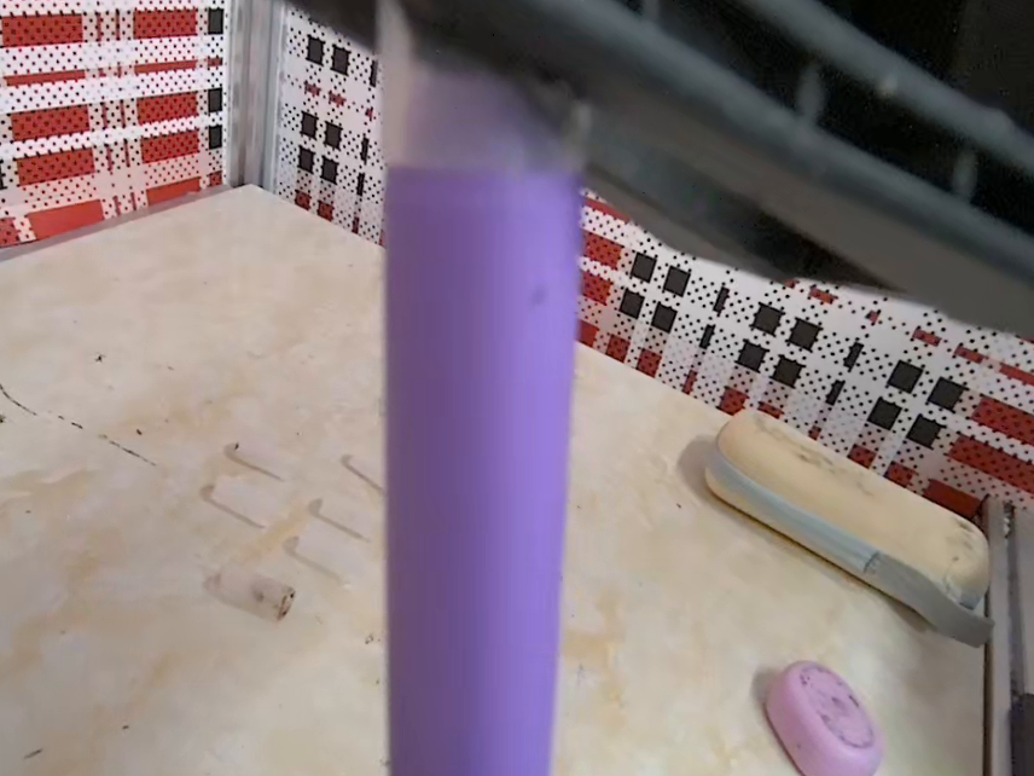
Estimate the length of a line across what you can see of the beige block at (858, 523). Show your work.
True span ≈ 6.4 cm
Edge pixels: (834, 565), (885, 479)
Span in the image = √((885 - 834)² + (565 - 479)²) = 100 px
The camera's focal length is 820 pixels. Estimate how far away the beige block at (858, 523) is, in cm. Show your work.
Distance from the camera = focal length · true span / span in the image = 820 · 6.4 / 100 = 52.5 cm
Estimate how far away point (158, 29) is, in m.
0.714
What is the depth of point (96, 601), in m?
0.388
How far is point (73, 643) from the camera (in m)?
0.367
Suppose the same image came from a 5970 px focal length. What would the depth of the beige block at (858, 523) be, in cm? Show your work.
Distance from the camera = focal length · true span / span in the image = 5970 · 6.4 / 100 = 382.1 cm
